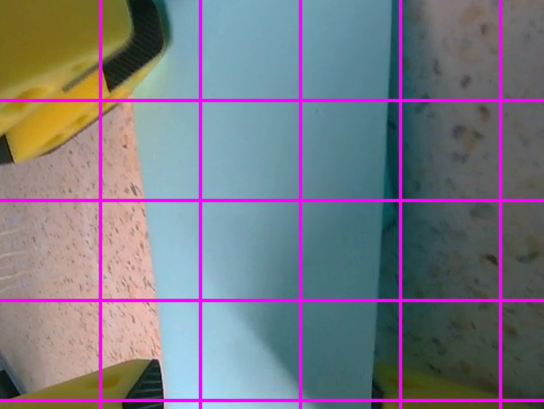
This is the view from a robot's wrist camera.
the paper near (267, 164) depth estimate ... 0.106 metres
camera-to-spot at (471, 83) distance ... 0.073 metres
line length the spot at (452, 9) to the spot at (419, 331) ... 0.058 metres
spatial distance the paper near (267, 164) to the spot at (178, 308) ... 0.073 metres
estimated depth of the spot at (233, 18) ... 0.106 metres
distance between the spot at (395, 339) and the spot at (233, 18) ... 0.080 metres
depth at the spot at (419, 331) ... 0.089 metres
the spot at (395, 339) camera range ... 0.093 metres
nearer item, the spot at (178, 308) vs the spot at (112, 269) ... The spot at (178, 308)
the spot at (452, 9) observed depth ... 0.073 metres
